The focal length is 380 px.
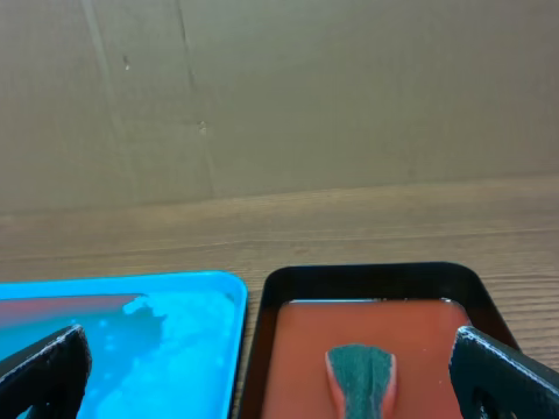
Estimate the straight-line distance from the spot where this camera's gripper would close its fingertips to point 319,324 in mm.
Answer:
267

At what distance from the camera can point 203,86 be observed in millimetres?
580

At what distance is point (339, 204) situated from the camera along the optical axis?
58.1 cm

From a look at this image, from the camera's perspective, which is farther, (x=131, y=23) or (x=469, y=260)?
(x=131, y=23)

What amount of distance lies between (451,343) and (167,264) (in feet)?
1.076

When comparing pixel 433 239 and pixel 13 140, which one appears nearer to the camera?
pixel 433 239

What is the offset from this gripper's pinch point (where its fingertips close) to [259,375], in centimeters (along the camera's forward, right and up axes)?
(19.7, -1.3, -9.4)

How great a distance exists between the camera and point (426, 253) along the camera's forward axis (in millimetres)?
441

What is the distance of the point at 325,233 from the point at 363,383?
260 mm

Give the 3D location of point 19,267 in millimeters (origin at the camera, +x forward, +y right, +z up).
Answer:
(507, -359, -80)

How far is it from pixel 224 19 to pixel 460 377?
55.9 centimetres

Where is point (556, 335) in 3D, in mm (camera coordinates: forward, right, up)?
(315, 227, -104)

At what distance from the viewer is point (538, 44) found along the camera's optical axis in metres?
0.535

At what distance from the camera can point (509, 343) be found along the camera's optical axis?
0.270 meters

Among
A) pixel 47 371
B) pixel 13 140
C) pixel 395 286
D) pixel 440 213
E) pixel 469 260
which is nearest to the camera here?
pixel 47 371

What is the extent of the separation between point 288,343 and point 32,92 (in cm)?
57.8

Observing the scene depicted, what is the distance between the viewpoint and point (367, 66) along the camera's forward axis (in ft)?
1.828

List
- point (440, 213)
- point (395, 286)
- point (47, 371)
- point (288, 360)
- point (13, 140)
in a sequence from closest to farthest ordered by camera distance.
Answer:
point (47, 371) < point (288, 360) < point (395, 286) < point (440, 213) < point (13, 140)

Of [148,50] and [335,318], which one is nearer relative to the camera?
[335,318]

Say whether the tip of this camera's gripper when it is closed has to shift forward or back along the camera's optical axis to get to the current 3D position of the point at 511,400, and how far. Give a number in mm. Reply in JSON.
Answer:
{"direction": "back", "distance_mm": 21}

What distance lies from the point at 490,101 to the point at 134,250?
56.3 centimetres

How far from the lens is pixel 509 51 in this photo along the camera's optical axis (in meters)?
0.540

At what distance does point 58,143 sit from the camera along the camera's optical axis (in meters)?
0.632

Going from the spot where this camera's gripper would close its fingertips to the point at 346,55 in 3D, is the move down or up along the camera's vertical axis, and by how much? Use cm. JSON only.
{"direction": "up", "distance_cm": 25.9}

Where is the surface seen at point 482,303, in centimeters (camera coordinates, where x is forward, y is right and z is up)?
(31.4, 16.7, -7.7)

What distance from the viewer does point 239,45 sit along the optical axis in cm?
55.2

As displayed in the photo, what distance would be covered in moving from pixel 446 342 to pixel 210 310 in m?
0.220
